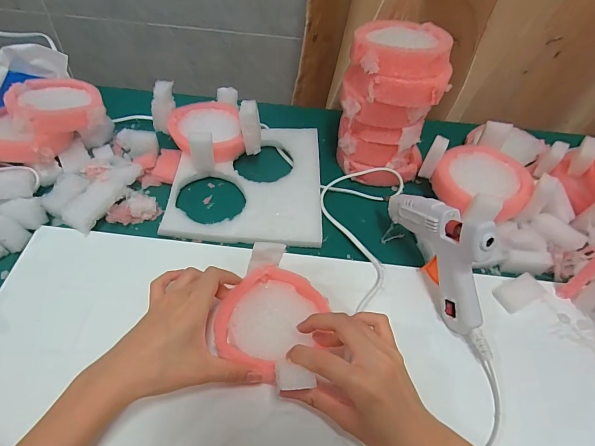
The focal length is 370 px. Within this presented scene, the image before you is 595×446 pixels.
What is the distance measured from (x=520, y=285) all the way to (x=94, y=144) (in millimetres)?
513

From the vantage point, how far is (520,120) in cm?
65.9

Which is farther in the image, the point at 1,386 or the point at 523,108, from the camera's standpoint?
the point at 523,108

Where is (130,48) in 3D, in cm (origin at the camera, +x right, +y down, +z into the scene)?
(-29.9, -31.3, 63.1)

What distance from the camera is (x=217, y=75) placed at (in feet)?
2.18

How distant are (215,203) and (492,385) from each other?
328mm

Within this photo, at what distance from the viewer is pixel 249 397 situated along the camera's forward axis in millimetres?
296

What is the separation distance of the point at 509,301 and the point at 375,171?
7.86 inches

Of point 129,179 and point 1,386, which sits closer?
point 1,386

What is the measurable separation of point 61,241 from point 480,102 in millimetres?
631

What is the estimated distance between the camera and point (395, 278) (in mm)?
384

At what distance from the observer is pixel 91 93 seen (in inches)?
17.59

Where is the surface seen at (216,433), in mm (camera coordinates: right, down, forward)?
(-63, 163, 279)

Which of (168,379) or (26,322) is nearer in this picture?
(168,379)

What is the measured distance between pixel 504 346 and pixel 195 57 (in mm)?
626

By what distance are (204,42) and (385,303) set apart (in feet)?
1.75

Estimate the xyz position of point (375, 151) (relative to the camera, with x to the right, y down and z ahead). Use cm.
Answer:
(9.4, -8.7, 45.4)

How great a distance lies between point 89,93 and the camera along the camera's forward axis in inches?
17.62

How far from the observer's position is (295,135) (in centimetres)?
49.1

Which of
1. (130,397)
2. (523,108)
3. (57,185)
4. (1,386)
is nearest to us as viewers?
(130,397)

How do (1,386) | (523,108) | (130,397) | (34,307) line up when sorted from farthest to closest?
(523,108) > (34,307) > (1,386) > (130,397)

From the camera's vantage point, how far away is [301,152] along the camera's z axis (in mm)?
470

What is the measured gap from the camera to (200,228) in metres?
0.39
